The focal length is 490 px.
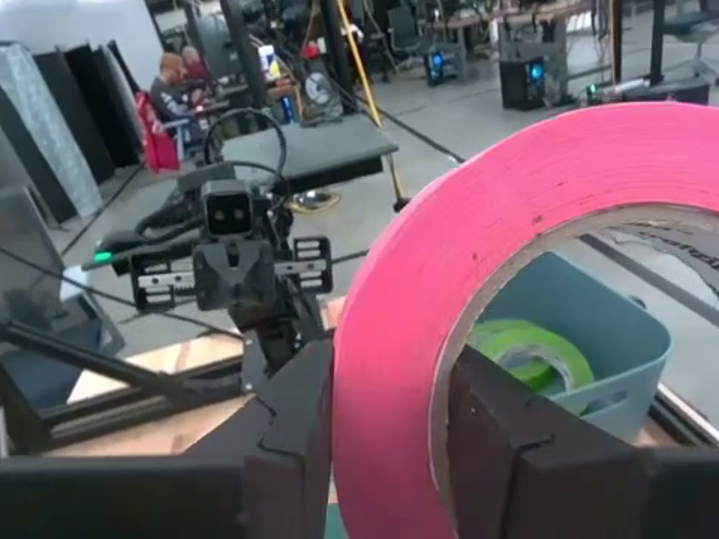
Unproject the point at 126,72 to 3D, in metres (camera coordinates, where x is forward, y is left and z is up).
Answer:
(5.042, 2.491, 2.106)

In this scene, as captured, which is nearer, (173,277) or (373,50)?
(173,277)

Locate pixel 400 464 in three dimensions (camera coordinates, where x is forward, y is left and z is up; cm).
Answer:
(8.7, -0.7, -3.5)

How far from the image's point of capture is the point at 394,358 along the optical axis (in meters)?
0.086

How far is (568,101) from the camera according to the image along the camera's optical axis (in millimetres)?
4349

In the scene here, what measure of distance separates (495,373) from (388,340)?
1.9 cm

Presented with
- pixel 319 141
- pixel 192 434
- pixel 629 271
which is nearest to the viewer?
pixel 192 434

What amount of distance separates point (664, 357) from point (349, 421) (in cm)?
41.0

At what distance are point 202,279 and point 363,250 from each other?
7.975ft

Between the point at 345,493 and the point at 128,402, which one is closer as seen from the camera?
the point at 345,493

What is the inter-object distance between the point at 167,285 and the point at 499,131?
4.141 metres

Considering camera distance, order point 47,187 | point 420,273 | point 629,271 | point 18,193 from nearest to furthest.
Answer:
point 420,273 → point 18,193 → point 629,271 → point 47,187

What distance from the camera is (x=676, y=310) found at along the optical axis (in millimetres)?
1863

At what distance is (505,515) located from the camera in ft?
0.219

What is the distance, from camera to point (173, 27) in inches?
199.42

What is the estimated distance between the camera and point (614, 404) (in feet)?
1.396

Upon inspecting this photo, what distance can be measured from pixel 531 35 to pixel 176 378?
502.3 cm

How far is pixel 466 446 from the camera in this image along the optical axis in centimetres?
7.9

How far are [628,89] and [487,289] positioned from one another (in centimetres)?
453.0

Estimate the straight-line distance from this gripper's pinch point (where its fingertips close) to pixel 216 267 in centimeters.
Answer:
31.9

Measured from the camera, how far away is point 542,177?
8.6 centimetres

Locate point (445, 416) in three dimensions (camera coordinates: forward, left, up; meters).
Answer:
(0.088, -0.015, -0.027)

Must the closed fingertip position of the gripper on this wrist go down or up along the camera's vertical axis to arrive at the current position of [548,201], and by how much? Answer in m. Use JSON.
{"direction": "up", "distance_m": 0.031}

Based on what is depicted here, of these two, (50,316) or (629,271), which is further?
(629,271)

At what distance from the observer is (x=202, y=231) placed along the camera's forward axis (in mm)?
447

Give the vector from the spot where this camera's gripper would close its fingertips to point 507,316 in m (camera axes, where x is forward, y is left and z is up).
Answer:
(0.582, -0.201, -0.047)

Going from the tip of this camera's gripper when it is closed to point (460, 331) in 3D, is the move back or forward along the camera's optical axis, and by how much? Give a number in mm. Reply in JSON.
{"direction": "back", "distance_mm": 23}
